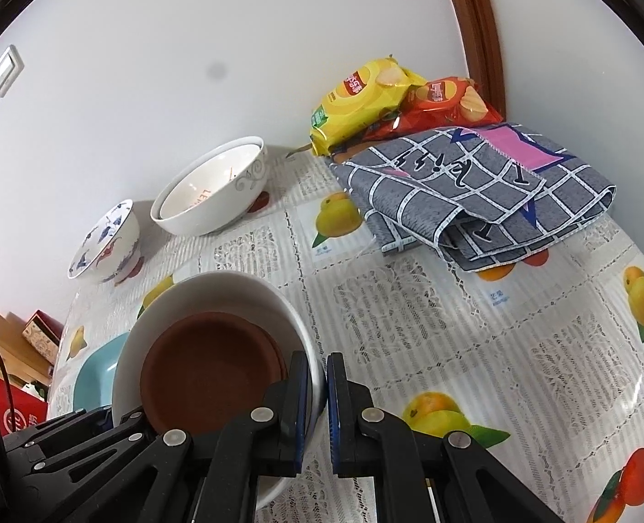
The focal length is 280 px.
**Quick one: point column 250, row 458 or point column 527, row 183, which is farther out from the camera? Reply in plain English.**
The farther one is point column 527, row 183.

**what's the gap in depth from point column 182, row 407 to point column 118, row 147
[cm] Reply in plain English.**
About 27.2 cm further away.

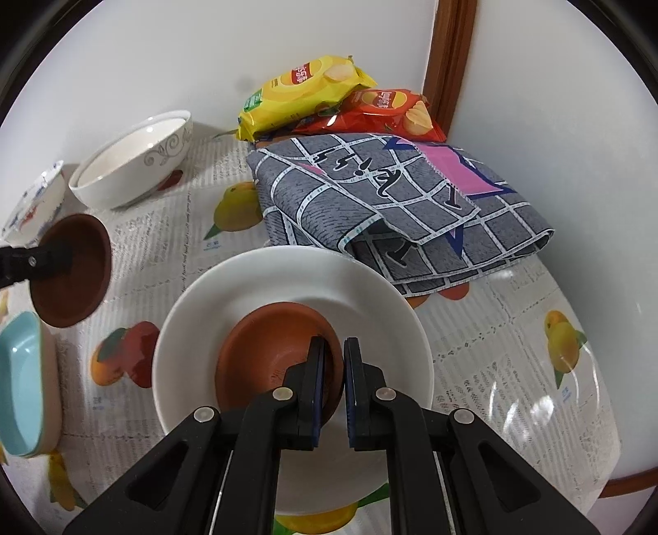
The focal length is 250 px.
**Quick one: point column 241, row 313 or point column 550, row 268, which is farther out from the camera? Reply in plain English.**
The farther one is point column 550, row 268.

**what's the gap in depth from point column 421, row 468 to point column 495, row 167
[cm] Reply in plain English.**
About 31.5 cm further away.

